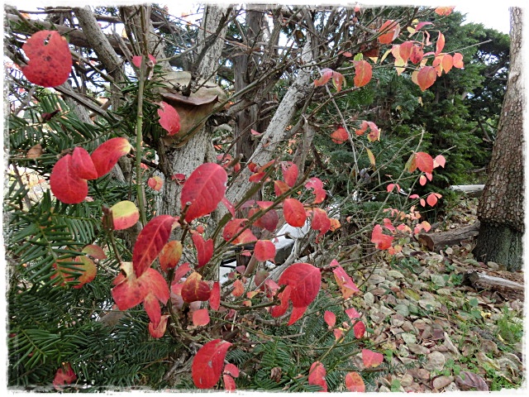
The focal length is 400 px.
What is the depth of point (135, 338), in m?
0.73
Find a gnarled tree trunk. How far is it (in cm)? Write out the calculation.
Location: (506, 169)
Edges: (498, 260), (518, 7)
Span in pixels = √((518 - 498)² + (260 - 7)²) = 254 px
Physical span ≈ 132.0 cm
Distance = focal length · physical span / span in pixels = 400 · 132.0 / 254 = 207.9 cm
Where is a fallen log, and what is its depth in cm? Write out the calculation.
Location: (449, 236)
Edges: (421, 243), (478, 229)
Span in pixels = √((478 - 421)² + (243 - 229)²) = 59 px
Physical span ≈ 33.9 cm
Distance = focal length · physical span / span in pixels = 400 · 33.9 / 59 = 229.8 cm
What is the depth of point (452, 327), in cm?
159.1
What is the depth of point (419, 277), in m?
1.95
